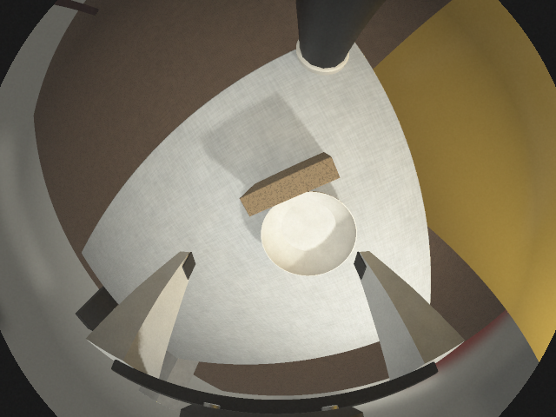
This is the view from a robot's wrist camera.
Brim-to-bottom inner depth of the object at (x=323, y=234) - 4.4 cm
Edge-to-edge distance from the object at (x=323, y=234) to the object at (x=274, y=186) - 0.5 cm
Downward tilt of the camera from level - 68°
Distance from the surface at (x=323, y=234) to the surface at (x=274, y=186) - 16.7 cm
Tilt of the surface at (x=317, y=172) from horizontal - 0°
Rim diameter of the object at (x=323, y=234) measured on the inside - 16.6 cm
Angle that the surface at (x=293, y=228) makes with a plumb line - 90°
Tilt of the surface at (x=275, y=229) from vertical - 48°
